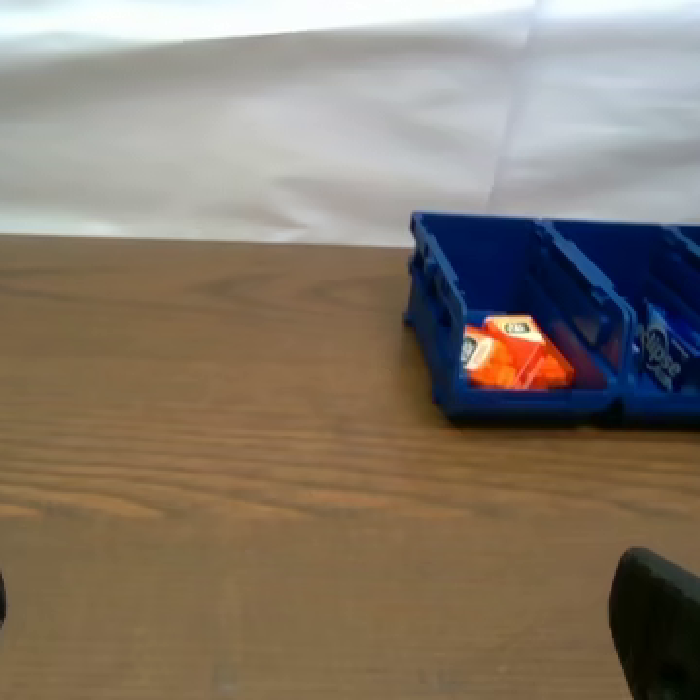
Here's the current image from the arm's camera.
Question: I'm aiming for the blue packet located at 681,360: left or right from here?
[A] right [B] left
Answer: [A] right

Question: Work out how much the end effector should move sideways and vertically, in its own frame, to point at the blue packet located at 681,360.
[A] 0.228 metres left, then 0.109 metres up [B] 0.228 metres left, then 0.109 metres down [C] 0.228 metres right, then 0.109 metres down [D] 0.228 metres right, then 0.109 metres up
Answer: [C] 0.228 metres right, then 0.109 metres down

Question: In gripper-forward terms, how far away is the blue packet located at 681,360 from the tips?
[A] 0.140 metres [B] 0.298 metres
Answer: [B] 0.298 metres

